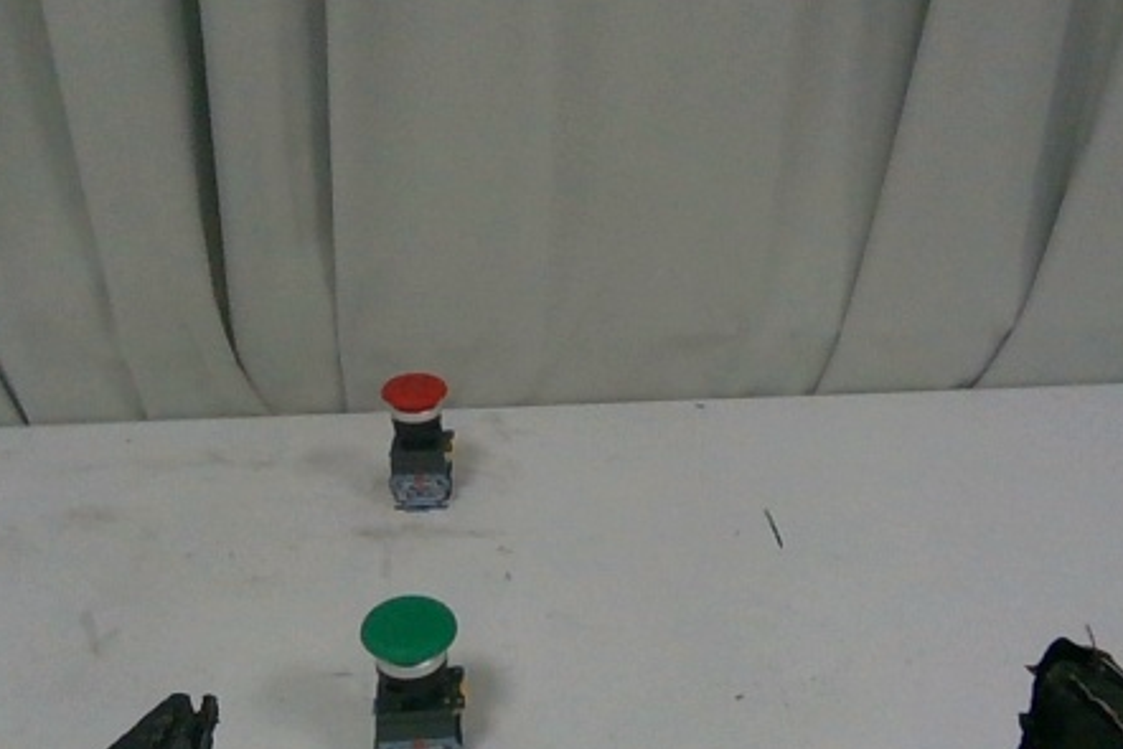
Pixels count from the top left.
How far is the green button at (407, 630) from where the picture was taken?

It's roughly 40.1 cm from the lens.

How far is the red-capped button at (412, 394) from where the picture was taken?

It's roughly 57.2 cm from the lens.

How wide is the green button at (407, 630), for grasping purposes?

3.7 cm wide.

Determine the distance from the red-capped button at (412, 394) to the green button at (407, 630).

Straight line: 20.2 cm.

